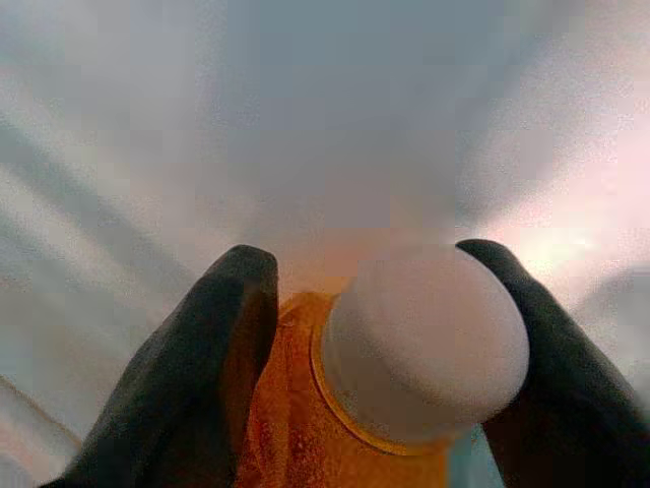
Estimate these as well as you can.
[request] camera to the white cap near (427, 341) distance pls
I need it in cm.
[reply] ~6.0cm
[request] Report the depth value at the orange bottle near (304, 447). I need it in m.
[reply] ~0.074m
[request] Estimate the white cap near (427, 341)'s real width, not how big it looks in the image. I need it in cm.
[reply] ~3.2cm
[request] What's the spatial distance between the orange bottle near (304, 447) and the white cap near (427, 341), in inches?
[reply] ~1.3in
